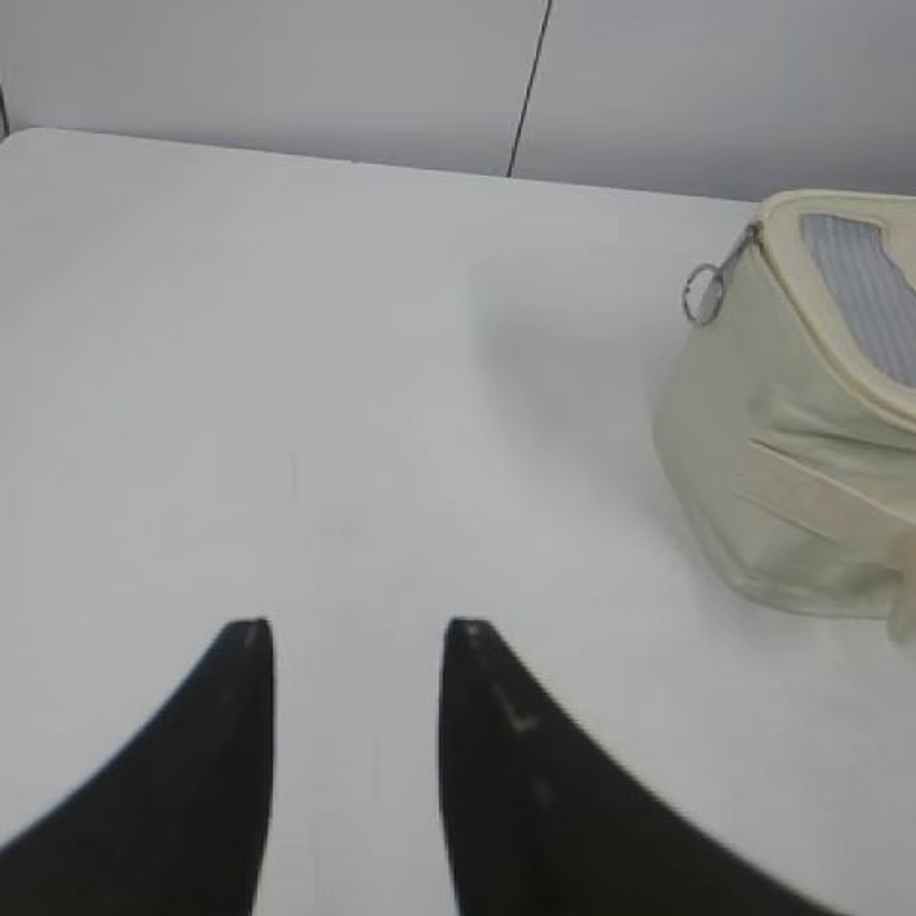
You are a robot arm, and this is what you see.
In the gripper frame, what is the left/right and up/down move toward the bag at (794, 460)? 0.180 meters right, then 0.072 meters down
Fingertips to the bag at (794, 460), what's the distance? 0.319 meters
